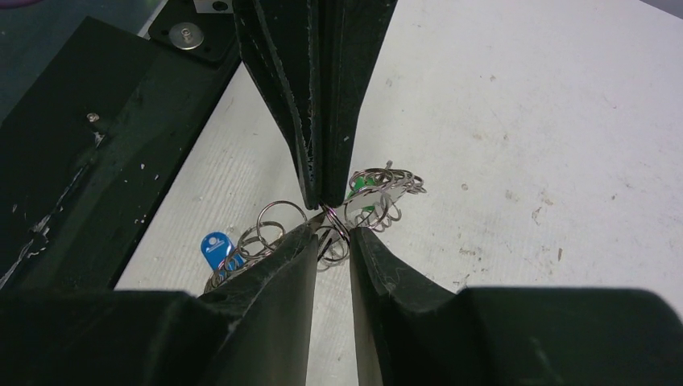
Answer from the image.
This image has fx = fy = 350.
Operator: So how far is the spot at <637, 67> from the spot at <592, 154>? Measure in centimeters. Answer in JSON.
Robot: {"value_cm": 15.9}
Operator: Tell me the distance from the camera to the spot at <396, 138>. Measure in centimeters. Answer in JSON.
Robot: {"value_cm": 33.4}
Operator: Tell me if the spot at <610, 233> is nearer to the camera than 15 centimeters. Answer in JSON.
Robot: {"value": false}
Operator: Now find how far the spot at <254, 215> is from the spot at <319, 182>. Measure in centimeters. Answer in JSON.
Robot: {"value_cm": 17.1}
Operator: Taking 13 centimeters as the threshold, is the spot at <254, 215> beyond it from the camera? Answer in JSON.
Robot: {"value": true}
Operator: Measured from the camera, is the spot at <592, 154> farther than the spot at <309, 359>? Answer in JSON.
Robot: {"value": true}
